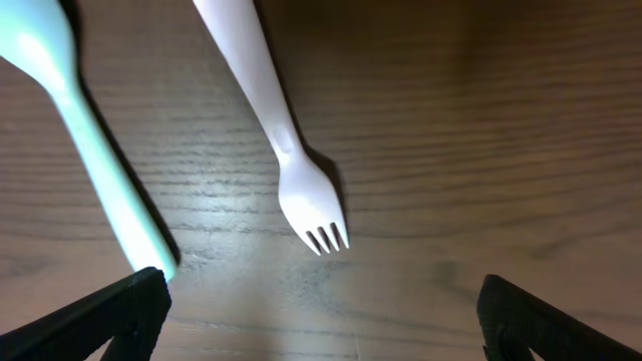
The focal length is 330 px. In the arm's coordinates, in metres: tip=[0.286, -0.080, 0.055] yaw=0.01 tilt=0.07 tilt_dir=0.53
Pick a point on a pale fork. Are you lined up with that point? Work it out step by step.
Pale fork: at (308, 200)
Where the gripper would land: (311, 205)
Error right in the image ≈ -0.001 m
Error up in the image ≈ 0.003 m
Image right, in the arm's axes = (cos(yaw), sin(yaw)) = (cos(0.01), sin(0.01)) = (1.000, 0.010)
Image up, in the arm's axes = (-sin(yaw), cos(yaw)) = (-0.010, 1.000)
Move = error right × image right + error up × image up = -0.001 × (1.000, 0.010) + 0.003 × (-0.010, 1.000) = (-0.001, 0.003) m
New position = tip + move = (0.286, -0.080) + (-0.001, 0.003) = (0.285, -0.077) m
Distance to move = √((-0.001)² + 0.003²) = 0.003 m
Lined up (within 0.02 m)? 0.003 < 0.02, so yes
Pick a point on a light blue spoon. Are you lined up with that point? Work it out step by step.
Light blue spoon: at (36, 39)
Where the gripper would land: (311, 205)
Error right in the image ≈ -0.101 m
Error up in the image ≈ 0.070 m
Image right, in the arm's axes = (cos(yaw), sin(yaw)) = (cos(0.01), sin(0.01)) = (1.000, 0.010)
Image up, in the arm's axes = (-sin(yaw), cos(yaw)) = (-0.010, 1.000)
Move = error right × image right + error up × image up = -0.101 × (1.000, 0.010) + 0.070 × (-0.010, 1.000) = (-0.102, 0.069) m
New position = tip + move = (0.286, -0.080) + (-0.102, 0.069) = (0.184, -0.011) m
Distance to move = √((-0.102)² + 0.069²) = 0.123 m
Lined up (within 0.02 m)? 0.123 ≥ 0.02, so no
